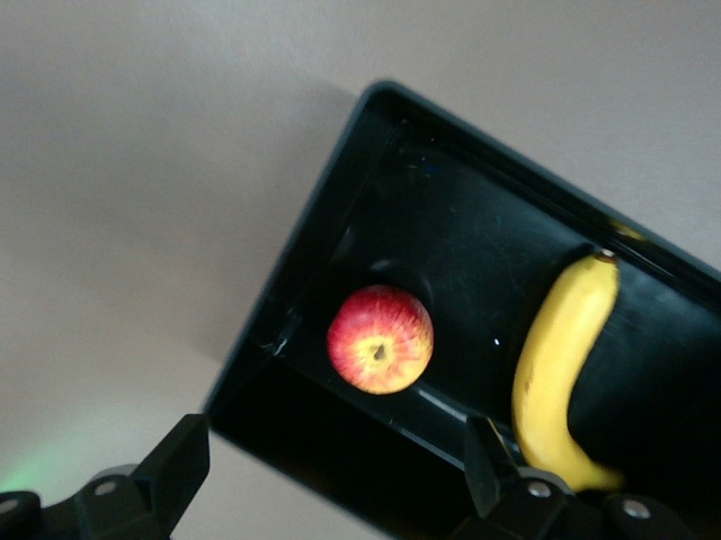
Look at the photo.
For the banana to be centred across the width of the image, it must move to the left.
Horizontal move in the image needed to bring the banana to the red-yellow apple: left.
